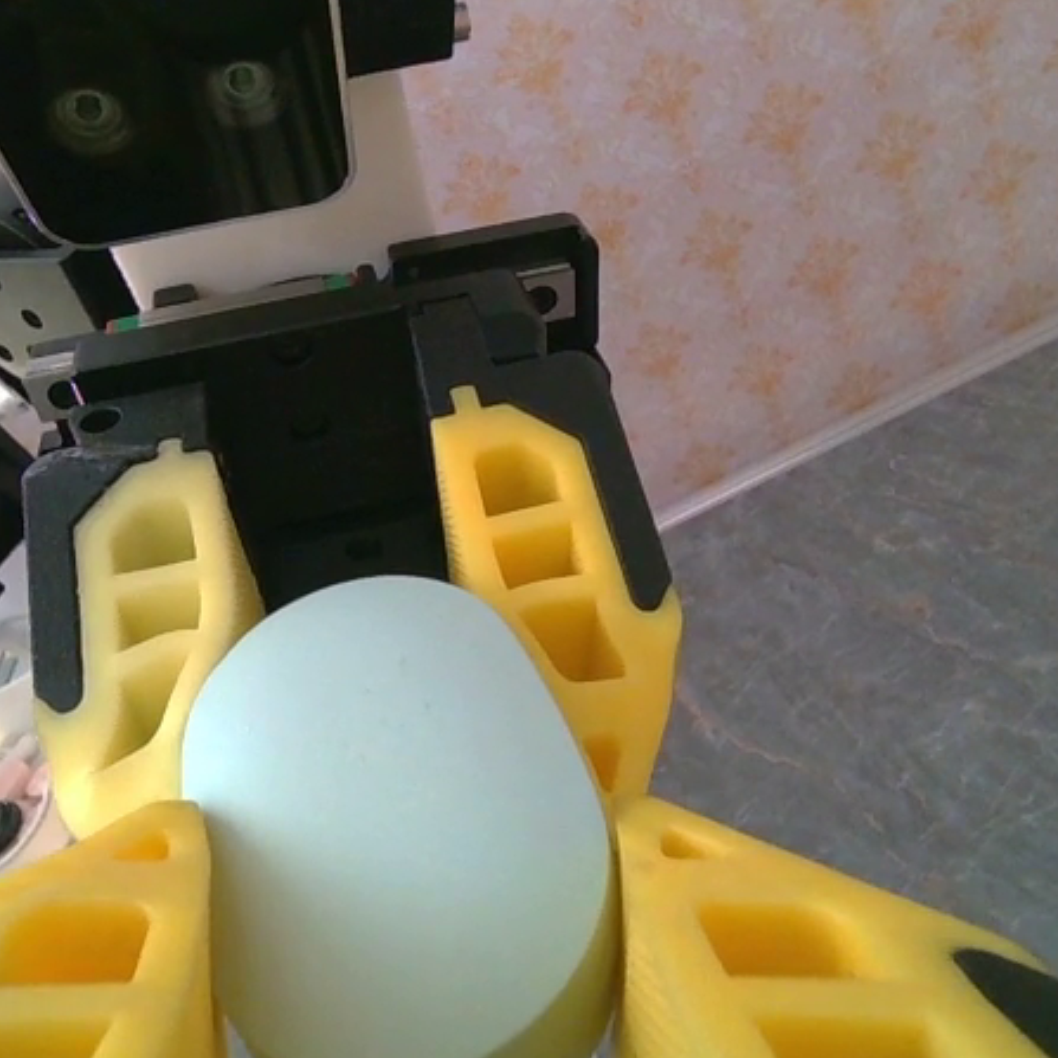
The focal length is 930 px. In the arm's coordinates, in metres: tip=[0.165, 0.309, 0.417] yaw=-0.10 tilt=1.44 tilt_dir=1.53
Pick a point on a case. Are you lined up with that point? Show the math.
Case: pixel (396, 820)
Spot straight below the gripper: (429, 849)
Error right in the image ≈ 0.001 m
Error up in the image ≈ -0.003 m
Image right, in the arm's axes = (cos(yaw), sin(yaw)) = (cos(-0.10), sin(-0.10)) = (0.995, -0.100)
Image up, in the arm's axes = (-sin(yaw), cos(yaw)) = (0.100, 0.995)
Move = error right × image right + error up × image up = 0.001 × (0.995, -0.100) + (-0.003) × (0.100, 0.995) = (0.001, -0.003) m
New position = tip + move = (0.165, 0.309) + (0.001, -0.003) = (0.166, 0.306) m
Length of the move = √(0.001² + (-0.003)²) = 0.003 m
Lined up (within 0.02 m)? 0.003 < 0.02, so yes
